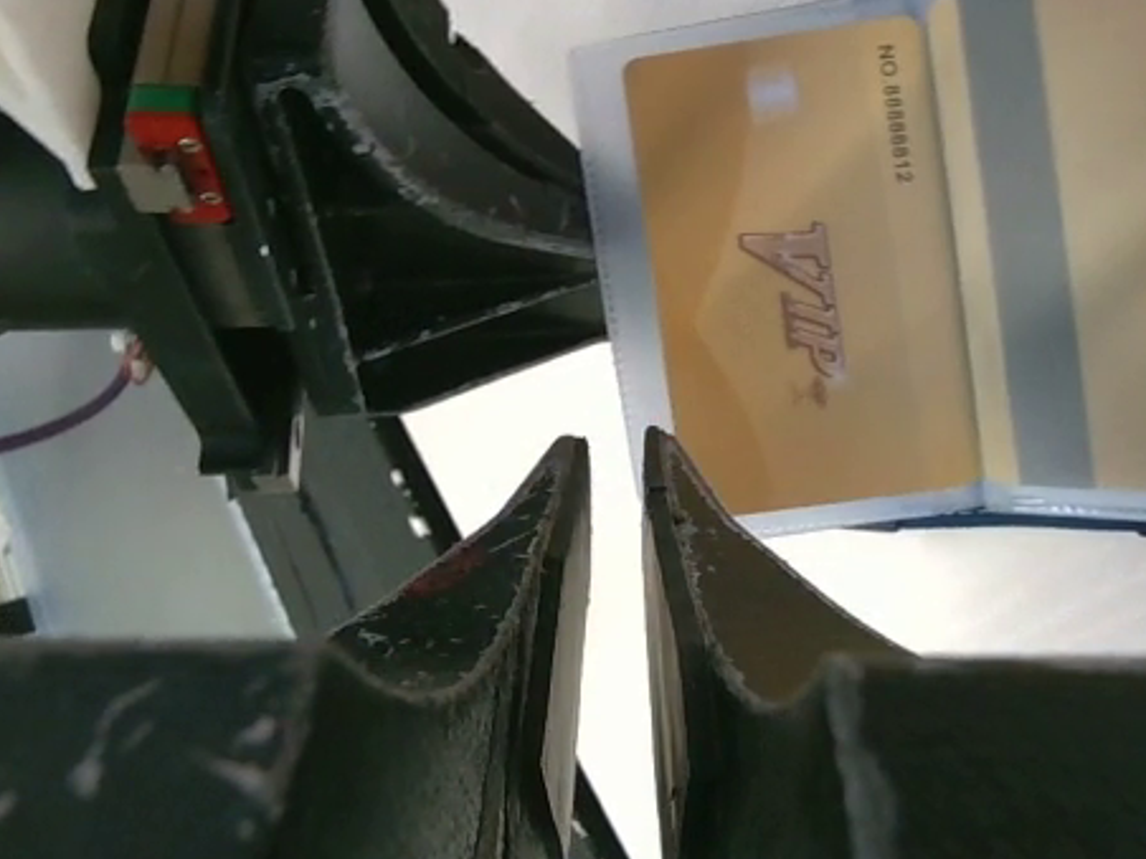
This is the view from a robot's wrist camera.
(1) check: width of the gold card at 789,163 < 2 centimeters?
Solution: No.
(2) In the real world, how long is the gold card at 789,163 in centimeters?
Solution: Based on the photo, the length of the gold card at 789,163 is estimated at 8.5 centimeters.
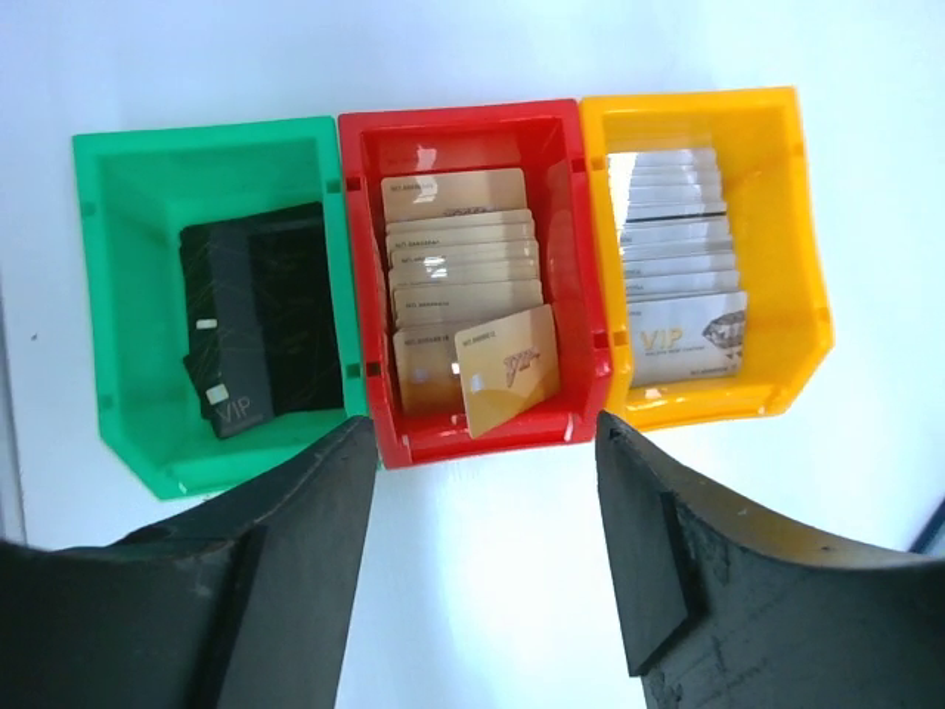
(3) check: width of the red bin at 533,136 < 15 centimeters?
Solution: Yes.
(4) In the real world, how long is the red bin at 533,136 in centimeters?
Solution: Based on the photo, the length of the red bin at 533,136 is estimated at 18.1 centimeters.
